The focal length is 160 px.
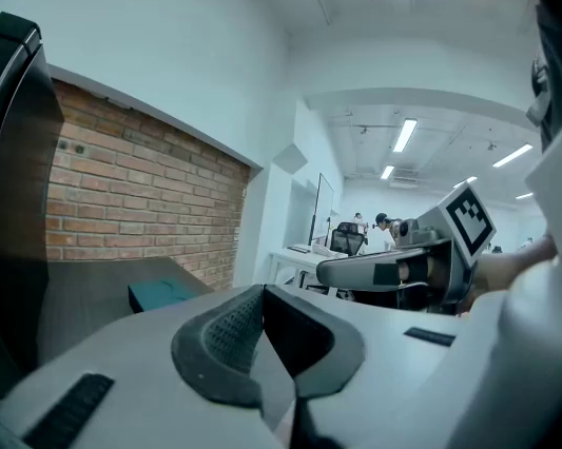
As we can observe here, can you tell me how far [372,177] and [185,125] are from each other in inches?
218.07

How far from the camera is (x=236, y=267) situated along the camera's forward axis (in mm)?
1258

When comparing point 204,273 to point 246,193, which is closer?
point 204,273

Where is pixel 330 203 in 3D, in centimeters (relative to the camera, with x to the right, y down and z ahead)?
(94.3, -37.9, 297.8)

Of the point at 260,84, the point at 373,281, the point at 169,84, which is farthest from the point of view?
the point at 260,84

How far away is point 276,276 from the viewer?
1418mm

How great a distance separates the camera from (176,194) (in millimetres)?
724

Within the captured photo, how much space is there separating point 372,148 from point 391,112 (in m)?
1.40

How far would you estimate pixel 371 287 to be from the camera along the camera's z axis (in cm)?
12.4

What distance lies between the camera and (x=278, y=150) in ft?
3.68

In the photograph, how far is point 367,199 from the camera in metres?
4.97

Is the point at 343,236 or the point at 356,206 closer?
the point at 343,236

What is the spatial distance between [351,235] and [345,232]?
114 mm

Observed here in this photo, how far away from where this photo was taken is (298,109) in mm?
1111

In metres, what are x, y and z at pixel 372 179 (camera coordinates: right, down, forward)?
(3.087, -1.427, 4.893)

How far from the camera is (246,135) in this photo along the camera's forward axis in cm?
93.1

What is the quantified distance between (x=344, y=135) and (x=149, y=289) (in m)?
4.13

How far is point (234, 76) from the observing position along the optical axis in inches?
28.01

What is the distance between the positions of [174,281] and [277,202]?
3.421 feet

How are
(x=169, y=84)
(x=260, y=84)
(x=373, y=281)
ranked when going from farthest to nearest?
(x=260, y=84)
(x=169, y=84)
(x=373, y=281)

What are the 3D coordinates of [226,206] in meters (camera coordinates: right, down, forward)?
(-0.386, -0.127, 1.074)

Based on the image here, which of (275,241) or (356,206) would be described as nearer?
(275,241)

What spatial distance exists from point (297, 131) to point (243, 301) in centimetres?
131.3
